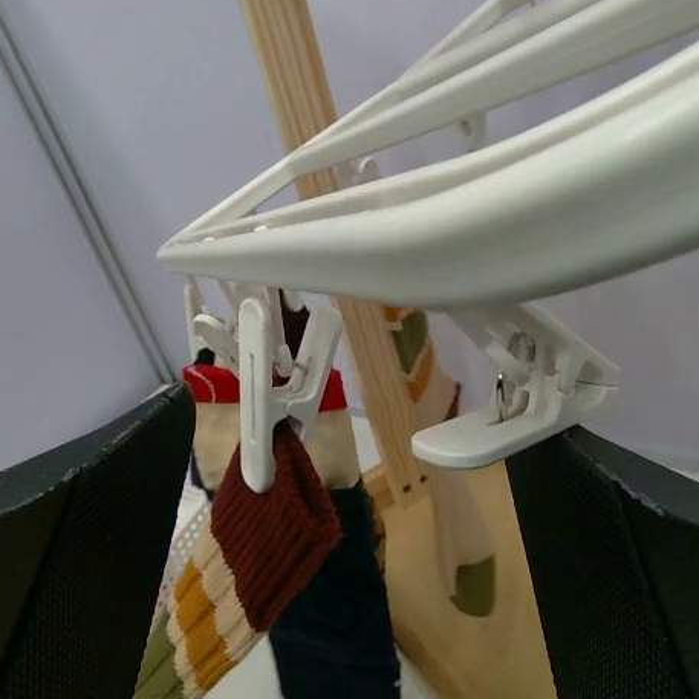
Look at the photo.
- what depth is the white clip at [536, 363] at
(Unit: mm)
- ~115 millimeters
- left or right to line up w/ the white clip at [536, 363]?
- right
